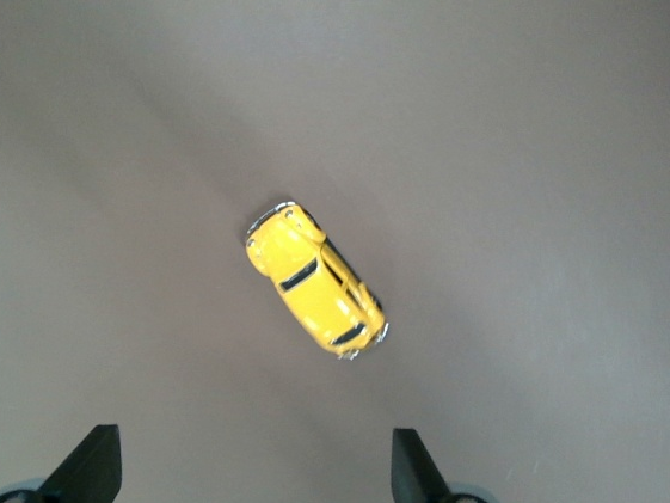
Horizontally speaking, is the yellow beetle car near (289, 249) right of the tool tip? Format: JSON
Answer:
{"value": true}
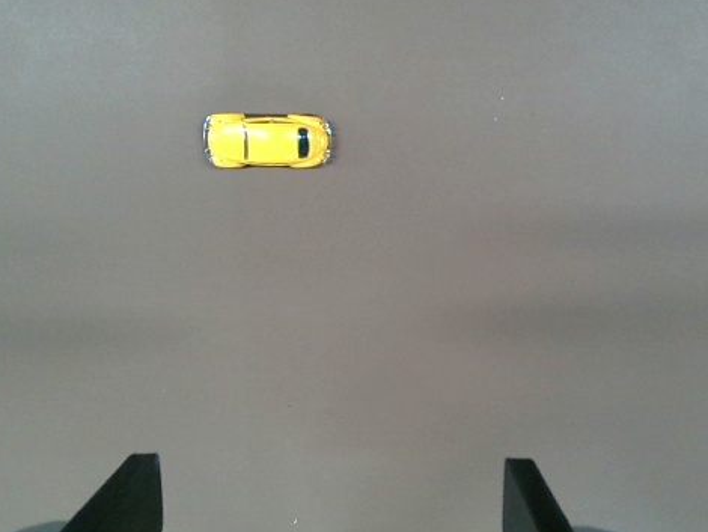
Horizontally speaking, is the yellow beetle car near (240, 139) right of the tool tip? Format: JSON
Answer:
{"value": false}
